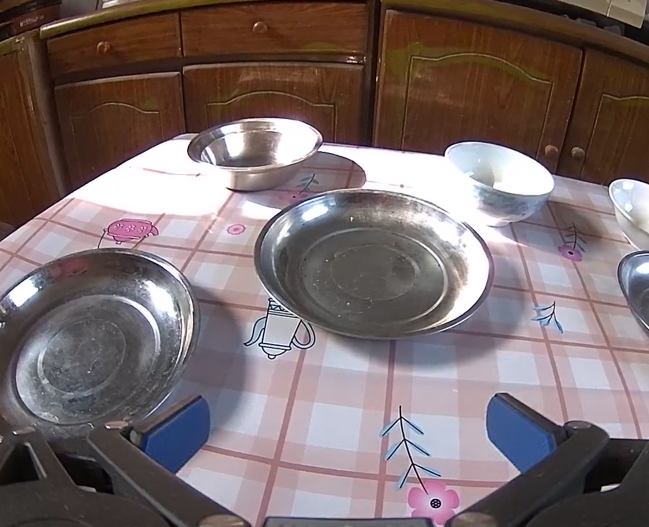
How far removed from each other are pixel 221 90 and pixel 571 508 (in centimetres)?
88.2

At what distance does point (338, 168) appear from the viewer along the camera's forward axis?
22.40 inches

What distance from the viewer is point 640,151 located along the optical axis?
688mm

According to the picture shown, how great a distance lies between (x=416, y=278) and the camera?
39.3 centimetres

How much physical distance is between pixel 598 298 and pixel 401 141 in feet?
1.710

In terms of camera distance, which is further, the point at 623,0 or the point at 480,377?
the point at 623,0

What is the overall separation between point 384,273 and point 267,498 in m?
0.233

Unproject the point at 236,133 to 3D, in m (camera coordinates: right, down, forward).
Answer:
(-0.123, -0.182, 0.571)

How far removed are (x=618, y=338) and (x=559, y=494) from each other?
0.353 metres

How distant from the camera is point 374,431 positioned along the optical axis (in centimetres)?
26.8

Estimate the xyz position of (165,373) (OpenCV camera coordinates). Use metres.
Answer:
(-0.119, 0.079, 0.297)

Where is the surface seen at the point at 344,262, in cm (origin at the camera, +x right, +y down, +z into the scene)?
(1.9, -0.1, 41.0)

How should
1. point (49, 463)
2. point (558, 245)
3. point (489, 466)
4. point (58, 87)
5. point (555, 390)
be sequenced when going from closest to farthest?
point (49, 463) < point (489, 466) < point (555, 390) < point (558, 245) < point (58, 87)

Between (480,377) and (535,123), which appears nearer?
(480,377)

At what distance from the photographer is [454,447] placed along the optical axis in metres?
0.255

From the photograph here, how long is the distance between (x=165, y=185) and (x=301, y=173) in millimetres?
179

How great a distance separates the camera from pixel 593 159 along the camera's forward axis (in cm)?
72.8

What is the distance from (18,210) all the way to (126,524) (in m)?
1.169

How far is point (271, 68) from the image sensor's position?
2.517 feet

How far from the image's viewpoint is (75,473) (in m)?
0.081

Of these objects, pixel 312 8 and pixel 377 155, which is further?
pixel 312 8

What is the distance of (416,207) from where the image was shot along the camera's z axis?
44.9cm

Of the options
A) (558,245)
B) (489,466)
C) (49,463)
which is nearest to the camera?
(49,463)
